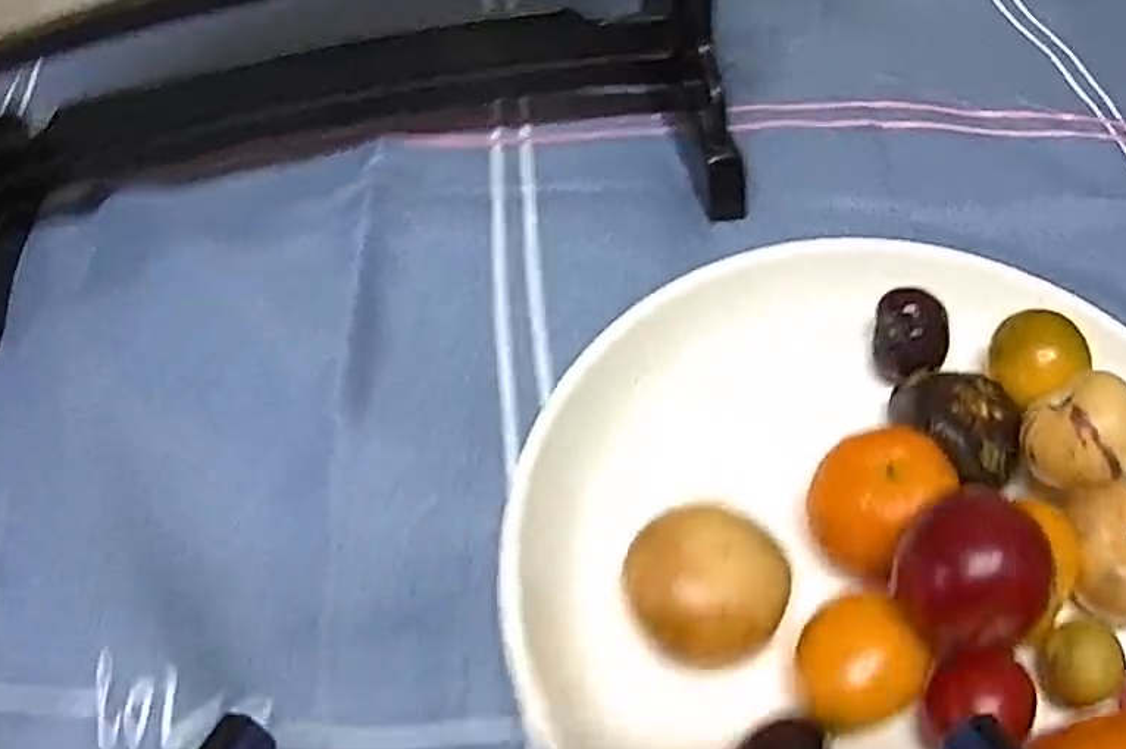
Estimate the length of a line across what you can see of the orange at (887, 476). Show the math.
Actual size ≈ 4.4 cm
Opposite edges: (826, 555), (921, 433)
Size in the image = √((921 − 826)² + (555 − 433)²) = 155 px
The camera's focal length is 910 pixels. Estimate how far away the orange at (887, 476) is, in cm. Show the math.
Distance from the camera = focal length × actual size ÷ size in the image = 910 × 4.4 ÷ 155 = 25.8 cm
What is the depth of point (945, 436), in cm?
26.1
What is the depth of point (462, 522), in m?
0.277
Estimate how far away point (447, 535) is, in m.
0.274
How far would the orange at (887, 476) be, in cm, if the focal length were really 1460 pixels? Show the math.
Distance from the camera = focal length × actual size ÷ size in the image = 1460 × 4.4 ÷ 155 = 41.4 cm
